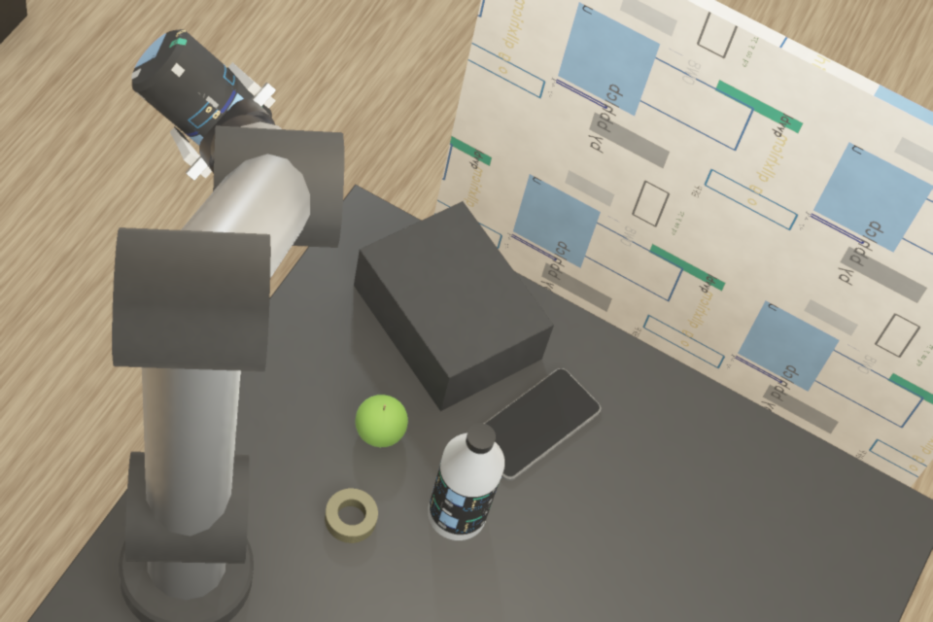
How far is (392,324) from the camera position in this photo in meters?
2.203

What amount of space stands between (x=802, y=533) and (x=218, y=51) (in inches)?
63.98

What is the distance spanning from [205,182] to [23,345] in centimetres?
43.3

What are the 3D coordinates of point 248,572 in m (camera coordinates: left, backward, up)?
(0.234, -2.018, -0.281)

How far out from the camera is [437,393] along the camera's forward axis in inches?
85.47

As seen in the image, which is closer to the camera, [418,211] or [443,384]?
[443,384]

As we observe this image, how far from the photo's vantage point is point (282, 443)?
84.29 inches

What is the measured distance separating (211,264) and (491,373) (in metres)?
0.785

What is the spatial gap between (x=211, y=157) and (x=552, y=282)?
112.8 cm

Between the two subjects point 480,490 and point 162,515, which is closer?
point 162,515

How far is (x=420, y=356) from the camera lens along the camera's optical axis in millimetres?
2169

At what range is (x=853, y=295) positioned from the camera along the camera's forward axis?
8.450ft

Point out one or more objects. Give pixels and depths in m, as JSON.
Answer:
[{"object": "bottle", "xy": [466, 483], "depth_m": 1.992}, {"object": "jar", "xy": [187, 84], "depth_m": 1.966}]

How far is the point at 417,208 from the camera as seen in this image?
3.256 m

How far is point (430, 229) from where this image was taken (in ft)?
7.276

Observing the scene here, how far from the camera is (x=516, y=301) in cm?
218.3

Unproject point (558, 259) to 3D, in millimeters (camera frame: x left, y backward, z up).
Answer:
(-140, -2864, 79)

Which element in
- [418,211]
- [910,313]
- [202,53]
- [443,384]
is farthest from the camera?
[418,211]
